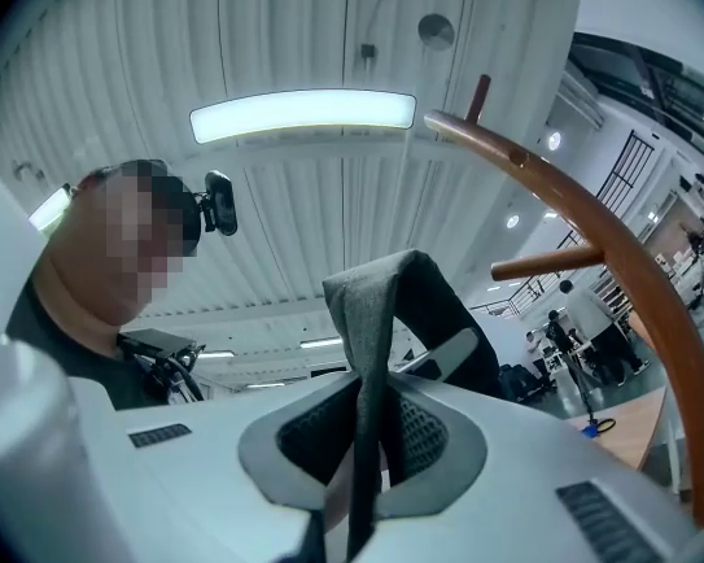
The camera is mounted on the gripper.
**Give an estimate of the distance between the peg at (543, 265) and the surface at (419, 167). Reply in plain English.**
The distance is about 167 cm.

**Find the distance between the peg at (543, 265) and the camera. Reply in plain English.**
Approximately 12 cm.

**I want to know how far the surface at (314, 354) is from the camera. Reply in plain English.**
It's roughly 394 cm from the lens.

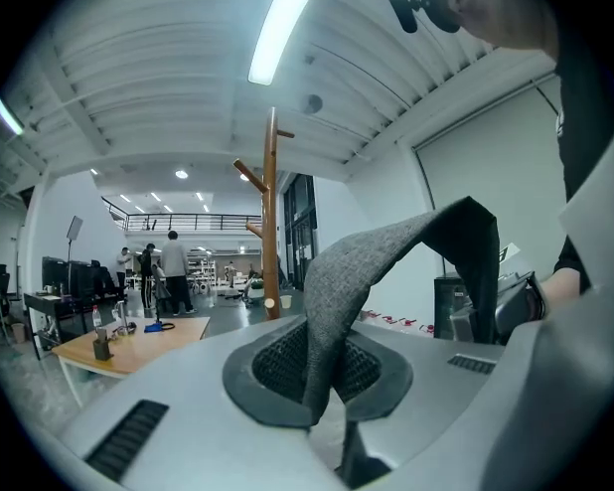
**Give an estimate of the distance between the surface at (337, 173) and the surface at (231, 141). Reply in plain English.**
The distance is about 169 cm.

**Find the distance between the pole at (269, 221) and the camera. Reply in plain English.**
Approximately 33 cm.

**I want to know how far the surface at (431, 308) is from the camera. Reply in plain English.**
It's roughly 132 cm from the lens.

